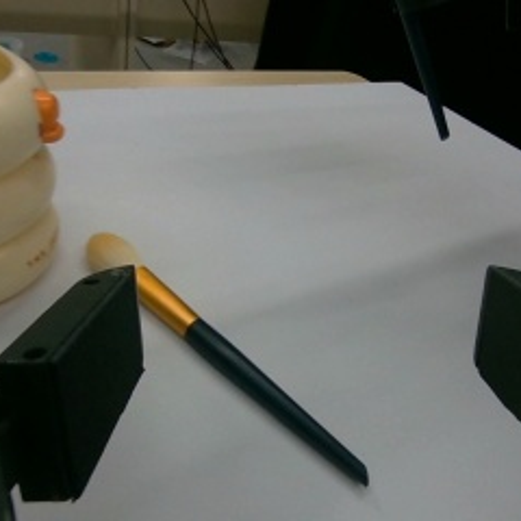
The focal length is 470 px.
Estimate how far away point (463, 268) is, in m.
0.34
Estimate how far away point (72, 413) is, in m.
0.07
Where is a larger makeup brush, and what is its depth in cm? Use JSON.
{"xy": [109, 252], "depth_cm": 24.7}
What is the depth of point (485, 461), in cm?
22.0
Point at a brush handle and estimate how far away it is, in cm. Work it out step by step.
Pixel: (218, 352)
Endpoints: (189, 326), (367, 479)
Size in pixels = √((367 − 189)² + (479 − 326)²) = 235 px
Actual size ≈ 10.3 cm
Depth = focal length × actual size / size in pixels = 470 × 10.3 / 235 = 20.6 cm
